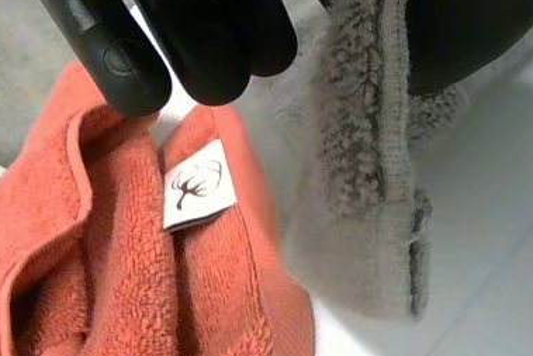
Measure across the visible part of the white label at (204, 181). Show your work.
True span ≈ 3.2 cm
Endpoints: (165, 194), (229, 174)
Span in pixels = √((229 − 165)² + (194 − 174)²) = 67 px
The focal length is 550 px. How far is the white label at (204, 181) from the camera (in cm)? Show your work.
Distance = focal length × true span / span in pixels = 550 × 3.2 / 67 = 26.3 cm
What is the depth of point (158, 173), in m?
0.264
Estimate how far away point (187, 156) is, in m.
0.276
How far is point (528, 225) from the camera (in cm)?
13.7
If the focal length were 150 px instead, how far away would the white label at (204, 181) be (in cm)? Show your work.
Distance = focal length × true span / span in pixels = 150 × 3.2 / 67 = 7.2 cm
